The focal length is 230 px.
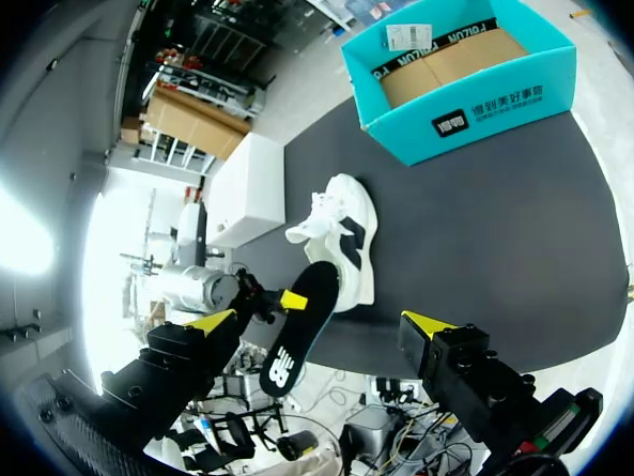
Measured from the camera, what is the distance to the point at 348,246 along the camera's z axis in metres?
0.413

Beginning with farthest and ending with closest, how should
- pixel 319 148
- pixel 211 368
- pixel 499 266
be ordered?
pixel 319 148, pixel 499 266, pixel 211 368

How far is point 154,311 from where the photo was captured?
10.846ft

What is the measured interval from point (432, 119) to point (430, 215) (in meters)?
0.171

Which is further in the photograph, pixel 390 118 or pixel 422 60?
pixel 422 60

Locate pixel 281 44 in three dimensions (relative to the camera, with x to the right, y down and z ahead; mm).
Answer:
(-553, -2943, 2483)

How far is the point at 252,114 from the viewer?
3.194m

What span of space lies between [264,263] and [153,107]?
3.483 meters

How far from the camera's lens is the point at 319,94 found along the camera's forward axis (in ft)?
6.788

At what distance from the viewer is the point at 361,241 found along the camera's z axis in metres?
0.435

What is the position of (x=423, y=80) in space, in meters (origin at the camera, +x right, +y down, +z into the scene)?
(0.242, -0.357, 0.380)

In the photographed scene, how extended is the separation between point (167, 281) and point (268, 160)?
482mm

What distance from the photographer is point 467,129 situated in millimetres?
282

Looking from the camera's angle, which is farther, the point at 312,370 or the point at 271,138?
the point at 271,138

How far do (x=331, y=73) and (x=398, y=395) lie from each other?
2804mm

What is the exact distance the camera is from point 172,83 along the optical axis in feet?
7.170

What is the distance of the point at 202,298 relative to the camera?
0.395 metres

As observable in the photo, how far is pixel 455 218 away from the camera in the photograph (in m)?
0.334

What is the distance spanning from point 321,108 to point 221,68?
2.436 m

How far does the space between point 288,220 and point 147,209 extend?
4.831 m

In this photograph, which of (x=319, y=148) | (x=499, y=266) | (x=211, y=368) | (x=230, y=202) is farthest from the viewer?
(x=230, y=202)

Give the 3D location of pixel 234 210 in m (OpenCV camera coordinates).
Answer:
(-0.256, -0.086, 0.669)

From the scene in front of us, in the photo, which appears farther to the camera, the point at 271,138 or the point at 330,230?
the point at 271,138
